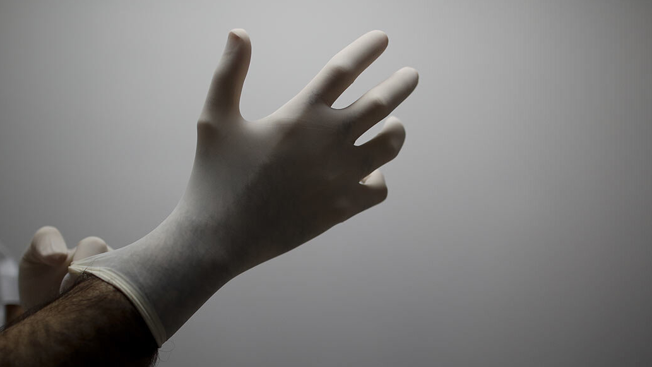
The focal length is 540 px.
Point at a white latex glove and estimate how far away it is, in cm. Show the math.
Location: (260, 182)
Endpoints: (132, 299), (413, 69)
Span in the image = sqrt((413 - 132)^2 + (299 - 69)^2) = 363 px
True span: about 24.6 cm
Depth = focal length * true span / span in the image = 540 * 24.6 / 363 = 36.6 cm
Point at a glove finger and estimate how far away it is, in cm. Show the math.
Location: (228, 78)
Endpoints: (216, 120), (243, 29)
Span in the image = sqrt((243 - 216)^2 + (120 - 29)^2) = 95 px
True span: about 6.2 cm
Depth = focal length * true span / span in the image = 540 * 6.2 / 95 = 35.2 cm
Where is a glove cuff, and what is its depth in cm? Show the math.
Location: (131, 296)
Endpoints: (73, 263), (167, 336)
Span in the image = sqrt((167 - 73)^2 + (336 - 263)^2) = 119 px
True span: about 7.0 cm
Depth = focal length * true span / span in the image = 540 * 7.0 / 119 = 31.8 cm
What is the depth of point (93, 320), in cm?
30.2
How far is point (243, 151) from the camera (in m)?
0.364
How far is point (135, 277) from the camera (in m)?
0.322
